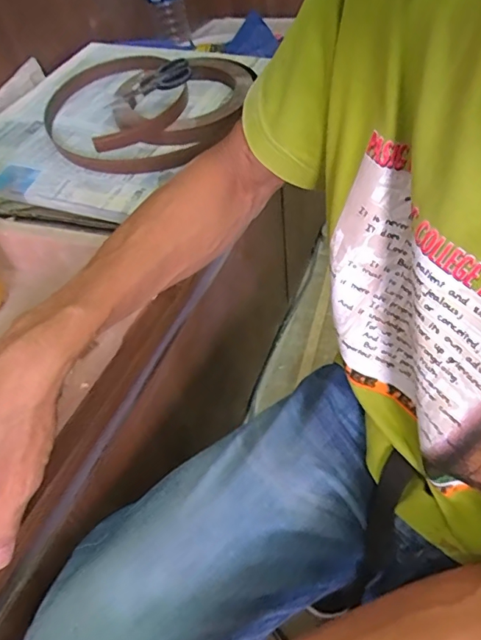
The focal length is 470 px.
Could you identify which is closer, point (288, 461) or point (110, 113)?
point (288, 461)

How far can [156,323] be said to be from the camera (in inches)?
18.40

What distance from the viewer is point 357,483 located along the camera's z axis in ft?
1.325

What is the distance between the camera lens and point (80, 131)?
0.689 m

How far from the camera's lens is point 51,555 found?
37.7 centimetres

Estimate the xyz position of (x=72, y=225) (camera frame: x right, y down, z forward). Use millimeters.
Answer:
(-210, -119, 595)

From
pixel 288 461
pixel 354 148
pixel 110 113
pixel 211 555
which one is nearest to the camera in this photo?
pixel 354 148

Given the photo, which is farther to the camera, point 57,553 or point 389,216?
point 57,553

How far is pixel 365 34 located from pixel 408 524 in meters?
0.338

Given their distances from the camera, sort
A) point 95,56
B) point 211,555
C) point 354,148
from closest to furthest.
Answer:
point 354,148 → point 211,555 → point 95,56

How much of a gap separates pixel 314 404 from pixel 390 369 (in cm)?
10.0

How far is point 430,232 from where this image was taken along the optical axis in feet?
0.762

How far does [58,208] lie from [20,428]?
38.9 centimetres

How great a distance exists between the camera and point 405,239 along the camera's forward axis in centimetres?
29.3

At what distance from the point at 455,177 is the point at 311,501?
0.276 meters

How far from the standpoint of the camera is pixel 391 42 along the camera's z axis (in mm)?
226

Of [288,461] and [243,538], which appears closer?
[243,538]

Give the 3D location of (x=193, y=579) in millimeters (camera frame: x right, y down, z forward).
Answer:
(-32, 182, 340)

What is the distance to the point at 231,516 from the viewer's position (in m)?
0.367

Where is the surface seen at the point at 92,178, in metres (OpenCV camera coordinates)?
(-0.188, -0.180, 0.602)

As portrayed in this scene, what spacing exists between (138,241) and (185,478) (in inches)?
7.77

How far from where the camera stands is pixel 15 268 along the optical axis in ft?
1.817

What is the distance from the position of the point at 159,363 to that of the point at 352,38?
0.339 metres
